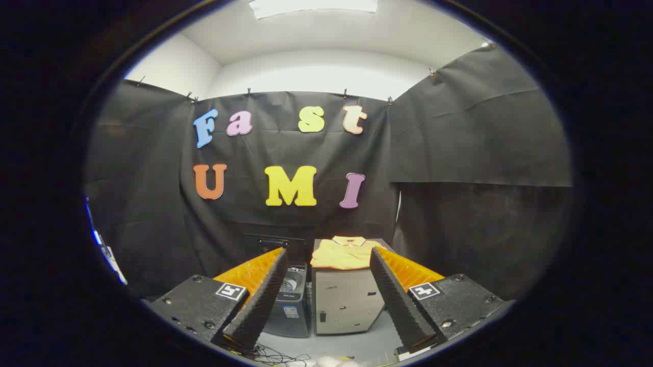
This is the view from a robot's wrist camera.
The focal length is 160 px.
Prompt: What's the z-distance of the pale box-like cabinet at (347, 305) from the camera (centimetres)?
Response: The depth is 41.6cm.

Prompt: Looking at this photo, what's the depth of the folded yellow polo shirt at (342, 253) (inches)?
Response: It's about 26.2in away.

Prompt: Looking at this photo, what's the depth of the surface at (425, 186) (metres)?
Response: Roughly 0.909m.

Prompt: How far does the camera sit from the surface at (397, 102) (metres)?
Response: The depth is 1.048m.

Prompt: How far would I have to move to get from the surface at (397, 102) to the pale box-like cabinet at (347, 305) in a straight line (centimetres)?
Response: About 144.6cm, straight-line.

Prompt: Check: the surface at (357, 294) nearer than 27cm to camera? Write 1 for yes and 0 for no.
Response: 0

